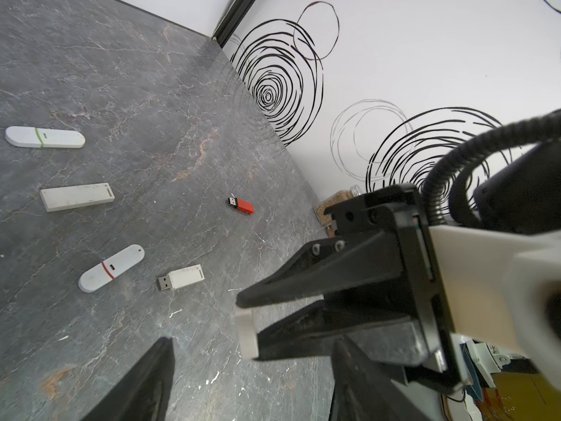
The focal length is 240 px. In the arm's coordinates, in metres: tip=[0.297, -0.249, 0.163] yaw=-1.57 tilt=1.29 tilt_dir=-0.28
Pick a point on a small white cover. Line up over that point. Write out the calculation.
Small white cover: pixel (248, 334)
Going straight down, the gripper lands at: (238, 349)
Offset right in the picture ≈ 0.003 m
Offset up in the picture ≈ 0.006 m
Picture right, in the arm's axes = (cos(yaw), sin(yaw)) = (cos(-1.57), sin(-1.57)) = (0.001, -1.000)
Picture up, in the arm's axes = (-sin(yaw), cos(yaw)) = (1.000, 0.001)
Move = offset right · picture right + offset up · picture up = 0.003 · (0.001, -1.000) + 0.006 · (1.000, 0.001) = (0.006, -0.003) m
Target = tip + move = (0.297, -0.249) + (0.006, -0.003) = (0.303, -0.252) m
Length of the move = √(0.006² + (-0.003)²) = 0.007 m
Lined up to begin with (within 0.02 m)? 0.007 < 0.02, so yes
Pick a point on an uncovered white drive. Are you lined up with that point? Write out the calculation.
Uncovered white drive: pixel (179, 278)
Going straight down, the gripper lands at: (238, 349)
Offset right in the picture ≈ 0.034 m (measured parallel to the ground, though from here the point appears left of the landing spot)
Offset up in the picture ≈ 0.093 m
Picture right, in the arm's axes = (cos(yaw), sin(yaw)) = (cos(-1.57), sin(-1.57)) = (0.001, -1.000)
Picture up, in the arm's axes = (-sin(yaw), cos(yaw)) = (1.000, 0.001)
Move = offset right · picture right + offset up · picture up = 0.034 · (0.001, -1.000) + 0.093 · (1.000, 0.001) = (0.093, -0.034) m
Target = tip + move = (0.297, -0.249) + (0.093, -0.034) = (0.390, -0.283) m
Length of the move = √(0.093² + (-0.034)²) = 0.099 m
Lined up (within 0.02 m)? 0.099 ≥ 0.02, so no
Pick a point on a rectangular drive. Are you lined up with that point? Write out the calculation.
Rectangular drive: pixel (78, 197)
Going straight down, the gripper lands at: (238, 349)
Offset right in the picture ≈ -0.081 m
Offset up in the picture ≈ 0.130 m
Picture right, in the arm's axes = (cos(yaw), sin(yaw)) = (cos(-1.57), sin(-1.57)) = (0.001, -1.000)
Picture up, in the arm's axes = (-sin(yaw), cos(yaw)) = (1.000, 0.001)
Move = offset right · picture right + offset up · picture up = -0.081 · (0.001, -1.000) + 0.130 · (1.000, 0.001) = (0.130, 0.081) m
Target = tip + move = (0.297, -0.249) + (0.130, 0.081) = (0.427, -0.168) m
Length of the move = √(0.130² + 0.081²) = 0.153 m
Lined up (within 0.02 m)? 0.153 ≥ 0.02, so no
